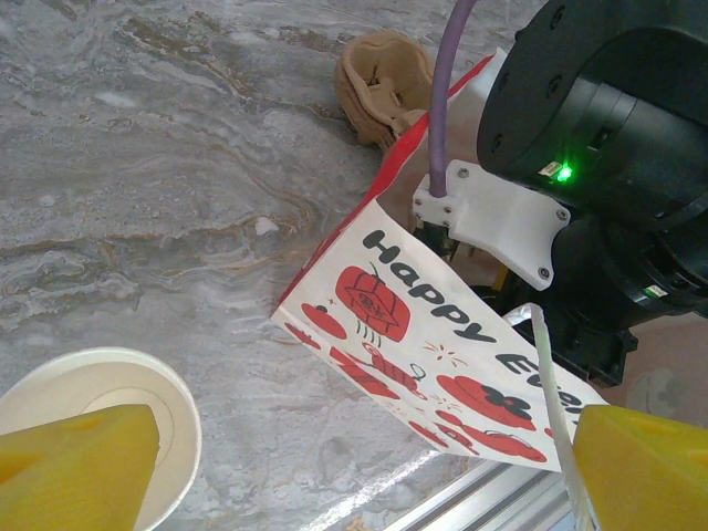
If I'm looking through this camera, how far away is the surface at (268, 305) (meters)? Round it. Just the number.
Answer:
0.40
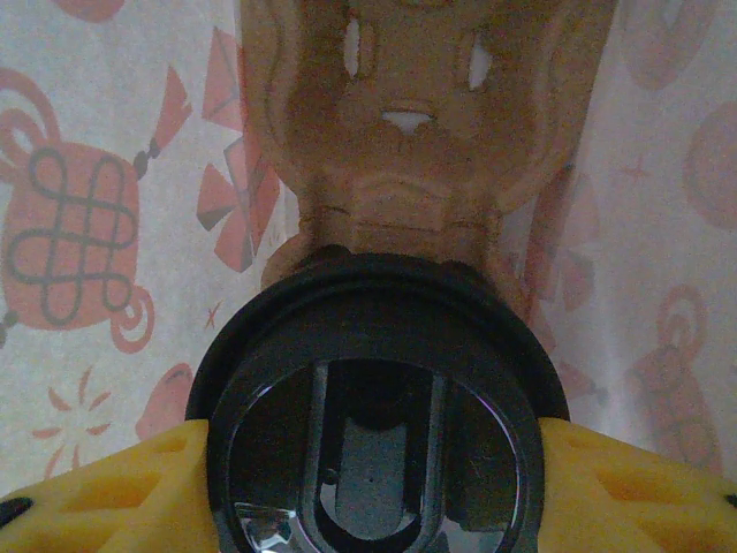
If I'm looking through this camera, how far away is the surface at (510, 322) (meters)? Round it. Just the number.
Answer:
0.09
